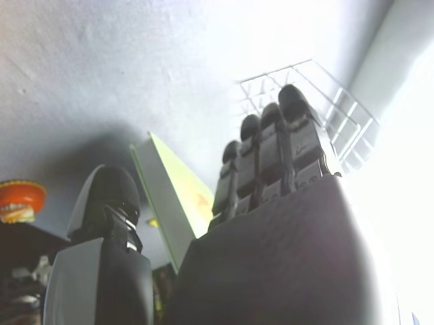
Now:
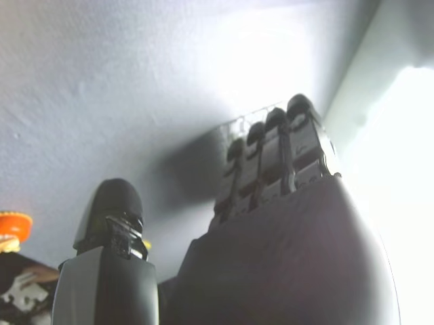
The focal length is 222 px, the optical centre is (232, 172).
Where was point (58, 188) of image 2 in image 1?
[70, 155]
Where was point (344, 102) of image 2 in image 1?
[377, 59]
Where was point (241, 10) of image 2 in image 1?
out of view
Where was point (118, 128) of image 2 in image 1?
[130, 84]
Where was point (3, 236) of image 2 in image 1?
[16, 205]
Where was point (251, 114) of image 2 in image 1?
[275, 72]
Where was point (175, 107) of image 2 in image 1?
[193, 59]
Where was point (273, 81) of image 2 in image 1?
[301, 30]
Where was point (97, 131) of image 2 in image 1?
[108, 87]
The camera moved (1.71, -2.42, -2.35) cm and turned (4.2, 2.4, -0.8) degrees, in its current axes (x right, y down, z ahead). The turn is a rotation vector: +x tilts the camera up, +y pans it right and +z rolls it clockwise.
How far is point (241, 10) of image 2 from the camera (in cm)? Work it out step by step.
Match in image 1: out of view, so can't triangulate
Estimated depth ≈ 21.6 cm
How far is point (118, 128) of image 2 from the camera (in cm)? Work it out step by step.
Match in image 1: (130, 84)
Lens distortion: small
With the camera's turn undone = (130, 84) rotated by (-4.2, -2.4, 0.8) degrees = (123, 99)
Parallax in y = 99 - 128 = -29 px
Pixels from centre = 99 - 172 = -73 px
Depth = (focal length * move down - pixels from centre * move ahead) / parallax = (222 * (-2.42) - (-73) * (-2.35)) / (-29) = (-537.24 - 171.55) / (-29) = -708.79 / (-29) = 24.4 cm
